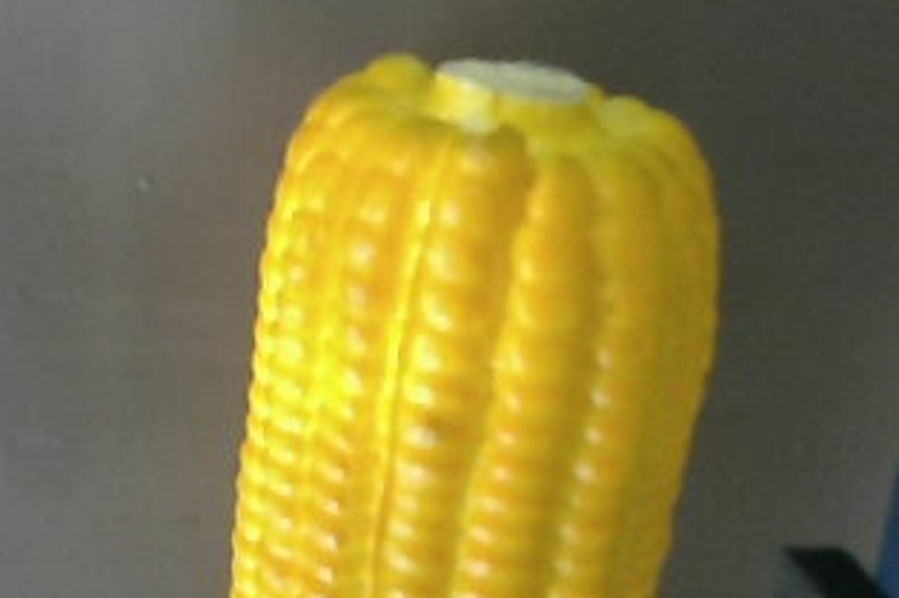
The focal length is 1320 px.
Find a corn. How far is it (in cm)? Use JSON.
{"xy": [491, 264], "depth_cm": 12.7}
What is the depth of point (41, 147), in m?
0.167
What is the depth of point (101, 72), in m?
0.166
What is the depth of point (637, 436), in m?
0.132
